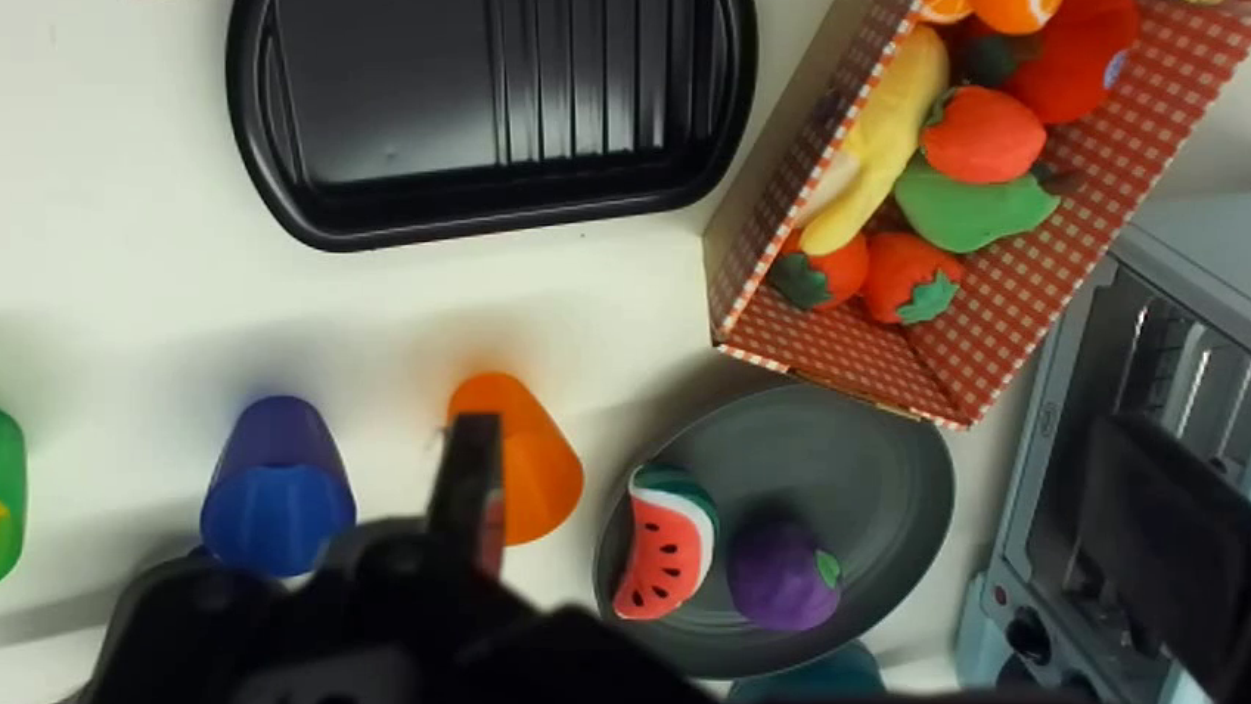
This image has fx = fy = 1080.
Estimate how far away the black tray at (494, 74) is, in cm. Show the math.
Actual size ≈ 25.4 cm
Edge pixels: (230, 103), (754, 61)
Size in the image = √((754 - 230)² + (103 - 61)²) = 526 px
Distance from the camera = focal length · actual size / size in the image = 1080 · 25.4 / 526 = 52.2 cm
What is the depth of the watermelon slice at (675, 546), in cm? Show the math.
Actual size ≈ 5.1 cm
Edge pixels: (633, 541), (713, 551)
Size in the image = √((713 - 633)² + (551 - 541)²) = 81 px
Distance from the camera = focal length · actual size / size in the image = 1080 · 5.1 / 81 = 68.0 cm
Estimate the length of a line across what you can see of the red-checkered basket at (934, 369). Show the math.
Actual size ≈ 18.7 cm
Edge pixels: (807, 53), (1115, 237)
Size in the image = √((1115 - 807)² + (237 - 53)²) = 359 px
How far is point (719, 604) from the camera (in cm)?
77.5
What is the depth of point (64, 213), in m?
0.534
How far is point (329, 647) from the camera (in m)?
0.112
